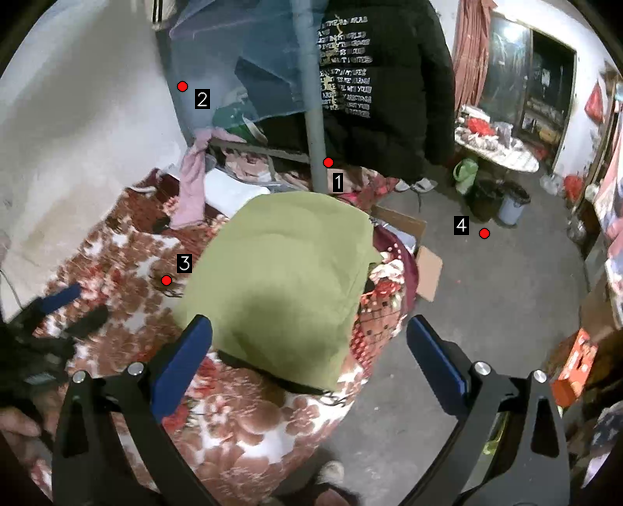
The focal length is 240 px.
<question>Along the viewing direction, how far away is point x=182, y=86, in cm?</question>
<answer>87.1</answer>
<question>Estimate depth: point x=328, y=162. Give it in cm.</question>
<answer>78.7</answer>
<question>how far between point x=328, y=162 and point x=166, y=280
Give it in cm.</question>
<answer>69.0</answer>
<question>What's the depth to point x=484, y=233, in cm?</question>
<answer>151.9</answer>
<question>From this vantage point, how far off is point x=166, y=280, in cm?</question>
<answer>71.9</answer>
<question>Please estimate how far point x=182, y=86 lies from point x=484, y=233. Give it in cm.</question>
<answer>220.9</answer>
